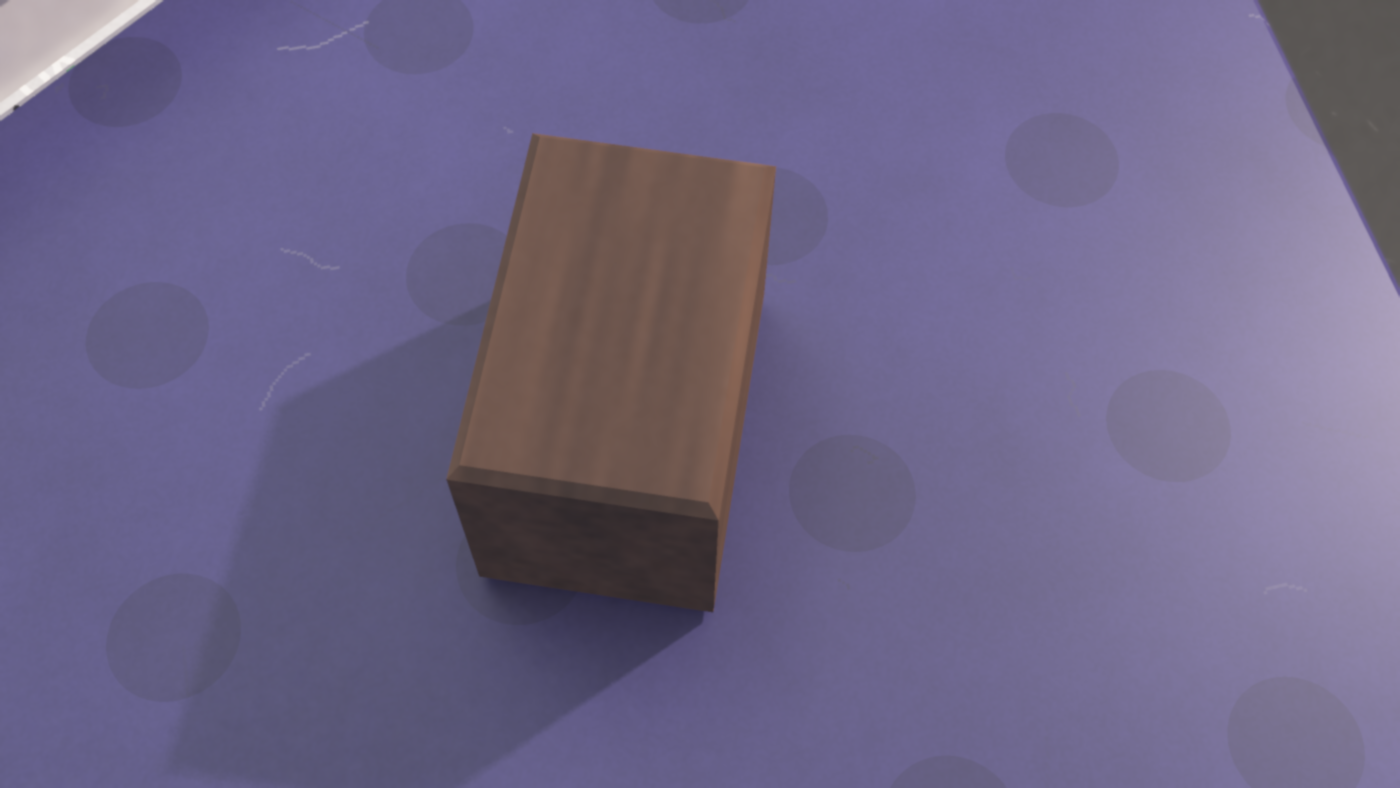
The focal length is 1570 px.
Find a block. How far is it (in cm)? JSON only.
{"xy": [615, 372], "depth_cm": 19.4}
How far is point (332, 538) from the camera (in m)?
0.224
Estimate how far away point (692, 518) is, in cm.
18.8
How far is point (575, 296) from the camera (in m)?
0.199
